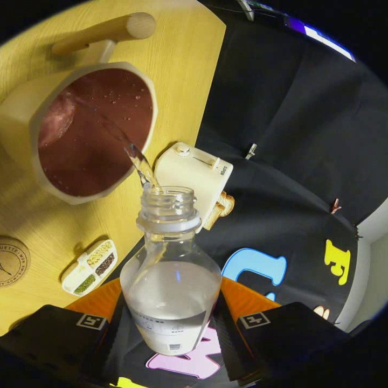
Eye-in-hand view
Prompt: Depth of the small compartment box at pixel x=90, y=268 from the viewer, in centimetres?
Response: Estimated at 25.8 cm.

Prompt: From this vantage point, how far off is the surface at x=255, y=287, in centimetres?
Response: About 57.7 cm.

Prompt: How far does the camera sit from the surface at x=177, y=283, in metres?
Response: Close to 0.083 m.

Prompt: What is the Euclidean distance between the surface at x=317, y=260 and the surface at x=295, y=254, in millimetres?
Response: It comes to 197 mm.

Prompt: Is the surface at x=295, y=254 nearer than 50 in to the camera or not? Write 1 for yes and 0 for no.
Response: 1

